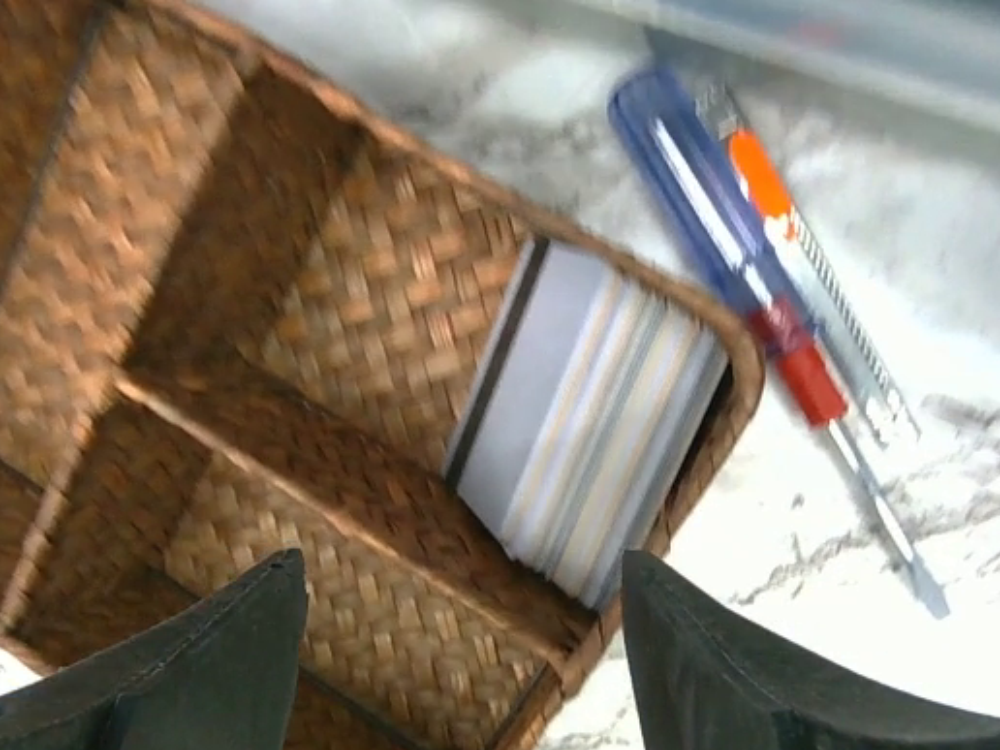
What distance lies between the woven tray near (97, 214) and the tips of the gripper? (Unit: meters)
0.231
